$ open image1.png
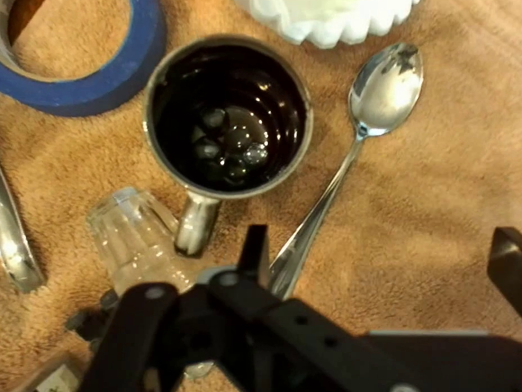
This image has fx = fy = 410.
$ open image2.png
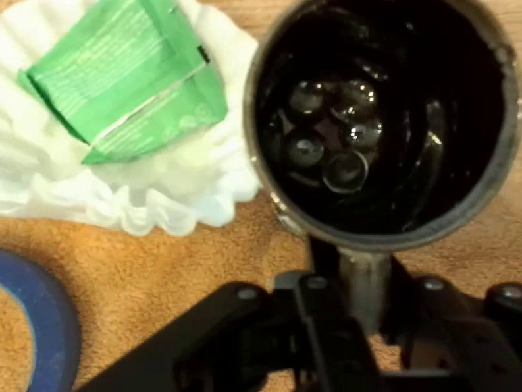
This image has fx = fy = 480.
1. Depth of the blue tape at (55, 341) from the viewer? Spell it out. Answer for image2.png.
Twenty-three centimetres
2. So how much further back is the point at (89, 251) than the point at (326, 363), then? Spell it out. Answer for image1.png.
Eighteen centimetres
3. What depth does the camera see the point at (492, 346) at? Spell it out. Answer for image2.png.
Nine centimetres
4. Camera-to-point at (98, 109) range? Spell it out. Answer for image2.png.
Twenty-five centimetres
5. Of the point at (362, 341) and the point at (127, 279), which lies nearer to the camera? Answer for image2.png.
The point at (362, 341)
